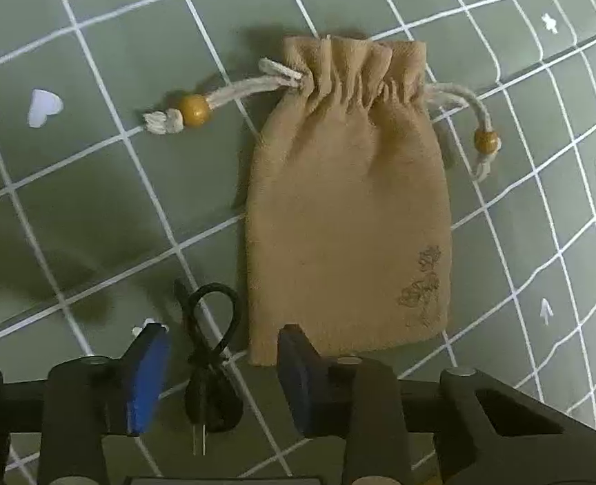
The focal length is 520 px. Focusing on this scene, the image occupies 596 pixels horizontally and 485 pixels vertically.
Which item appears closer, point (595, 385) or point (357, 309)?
point (357, 309)

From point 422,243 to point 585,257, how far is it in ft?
0.48

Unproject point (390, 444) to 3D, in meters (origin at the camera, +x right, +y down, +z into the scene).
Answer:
(0.015, 0.030, 0.073)

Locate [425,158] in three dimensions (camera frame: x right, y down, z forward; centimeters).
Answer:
(5.6, -3.6, 21.8)

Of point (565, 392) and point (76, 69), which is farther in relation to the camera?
point (565, 392)

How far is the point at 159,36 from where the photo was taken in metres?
0.19

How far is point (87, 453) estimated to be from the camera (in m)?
0.07

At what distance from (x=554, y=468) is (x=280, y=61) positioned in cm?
18.9

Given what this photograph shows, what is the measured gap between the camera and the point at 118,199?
0.18 meters

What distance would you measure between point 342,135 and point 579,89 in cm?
19.4

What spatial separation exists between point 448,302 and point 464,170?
6.6cm

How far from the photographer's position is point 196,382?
0.625ft

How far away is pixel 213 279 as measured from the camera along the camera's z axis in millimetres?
197

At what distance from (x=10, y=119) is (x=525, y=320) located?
0.27 m

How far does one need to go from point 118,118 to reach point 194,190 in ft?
0.13

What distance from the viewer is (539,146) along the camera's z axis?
26.9 centimetres

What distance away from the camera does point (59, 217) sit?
17.5 centimetres

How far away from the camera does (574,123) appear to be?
0.28 metres

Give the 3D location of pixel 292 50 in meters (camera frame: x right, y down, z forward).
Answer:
(-0.001, -0.075, 0.193)

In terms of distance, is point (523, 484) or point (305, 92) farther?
point (305, 92)

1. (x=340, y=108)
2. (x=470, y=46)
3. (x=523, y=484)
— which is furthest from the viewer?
(x=470, y=46)

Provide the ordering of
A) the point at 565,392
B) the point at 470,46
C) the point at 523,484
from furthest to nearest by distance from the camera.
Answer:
the point at 565,392 > the point at 470,46 > the point at 523,484

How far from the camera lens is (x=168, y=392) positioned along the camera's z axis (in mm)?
190
